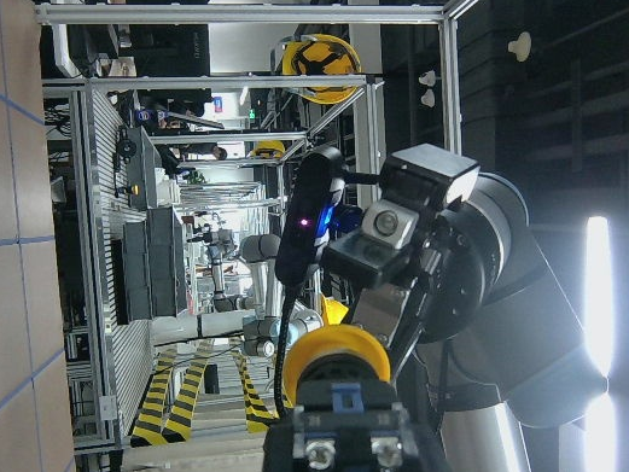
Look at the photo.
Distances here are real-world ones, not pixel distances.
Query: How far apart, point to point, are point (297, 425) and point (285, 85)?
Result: It comes to 71.7 inches.
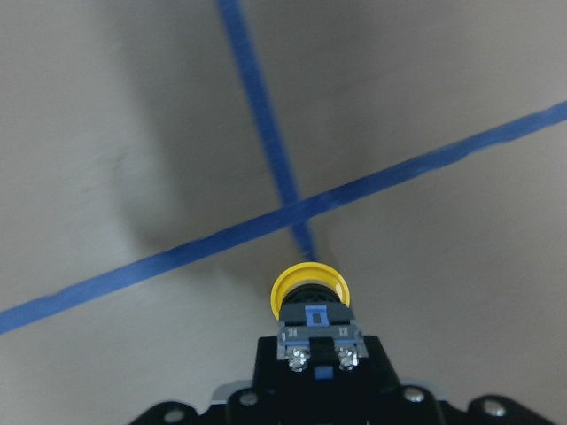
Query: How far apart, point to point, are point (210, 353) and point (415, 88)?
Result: It comes to 6.8 inches.
